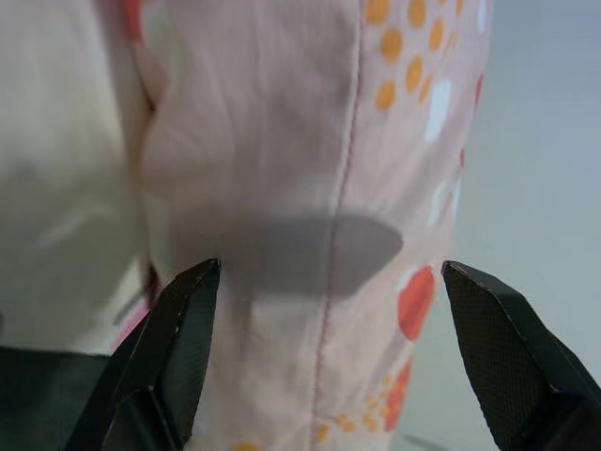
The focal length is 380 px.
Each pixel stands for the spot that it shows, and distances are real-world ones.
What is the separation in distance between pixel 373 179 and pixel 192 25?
6.1 cm

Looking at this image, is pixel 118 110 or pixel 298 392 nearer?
pixel 118 110

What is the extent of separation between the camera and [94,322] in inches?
4.50

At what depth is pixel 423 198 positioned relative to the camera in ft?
0.421

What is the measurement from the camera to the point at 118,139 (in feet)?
0.334

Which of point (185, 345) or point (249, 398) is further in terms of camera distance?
point (249, 398)

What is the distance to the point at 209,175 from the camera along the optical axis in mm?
108

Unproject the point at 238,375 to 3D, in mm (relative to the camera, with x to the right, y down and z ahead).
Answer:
(-23, 54, 132)

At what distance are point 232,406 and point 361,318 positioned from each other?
5.9 centimetres

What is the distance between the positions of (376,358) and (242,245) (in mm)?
71

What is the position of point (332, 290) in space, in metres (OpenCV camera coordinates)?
(0.009, 0.022, 0.116)

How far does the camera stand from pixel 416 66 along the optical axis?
0.322 ft

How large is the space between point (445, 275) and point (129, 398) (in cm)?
8.3

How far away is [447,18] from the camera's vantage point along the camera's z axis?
10.0cm

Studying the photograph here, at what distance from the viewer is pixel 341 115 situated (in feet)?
0.308

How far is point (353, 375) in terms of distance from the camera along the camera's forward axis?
138 mm

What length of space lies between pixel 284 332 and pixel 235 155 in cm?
5.8

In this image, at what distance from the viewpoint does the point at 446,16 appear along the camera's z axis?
9.9 cm

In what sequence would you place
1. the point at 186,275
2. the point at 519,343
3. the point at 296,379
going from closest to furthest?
the point at 519,343 → the point at 186,275 → the point at 296,379

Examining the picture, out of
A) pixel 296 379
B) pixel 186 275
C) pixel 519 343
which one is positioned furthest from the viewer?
pixel 296 379

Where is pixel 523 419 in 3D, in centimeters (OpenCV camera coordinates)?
(4.2, 3.8, 7.1)

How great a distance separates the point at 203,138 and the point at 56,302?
6.0 centimetres

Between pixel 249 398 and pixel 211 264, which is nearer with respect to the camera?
pixel 211 264
